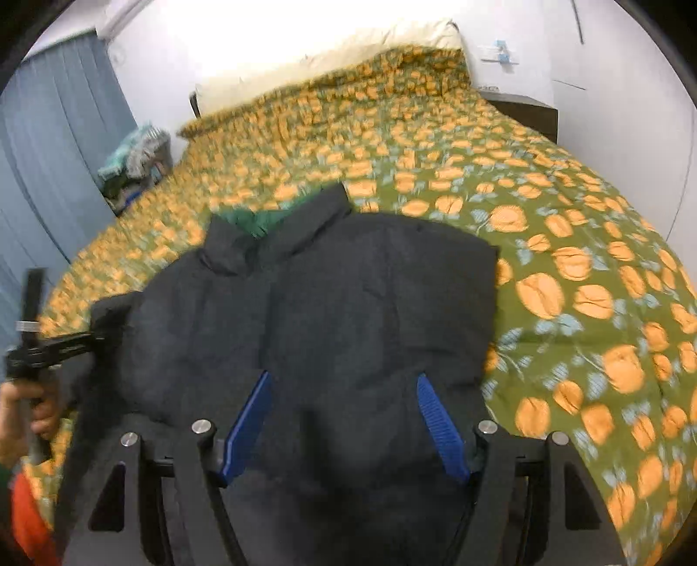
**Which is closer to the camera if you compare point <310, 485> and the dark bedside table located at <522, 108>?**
It's point <310, 485>.

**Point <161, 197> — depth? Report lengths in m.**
The depth is 0.918m.

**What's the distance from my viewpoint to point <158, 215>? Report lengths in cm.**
I'd estimate 72.5cm.

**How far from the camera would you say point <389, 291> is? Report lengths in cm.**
22.3cm.

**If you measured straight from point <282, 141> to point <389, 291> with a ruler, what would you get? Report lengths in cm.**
Around 90.6cm.

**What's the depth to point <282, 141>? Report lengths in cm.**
85.9cm or so.

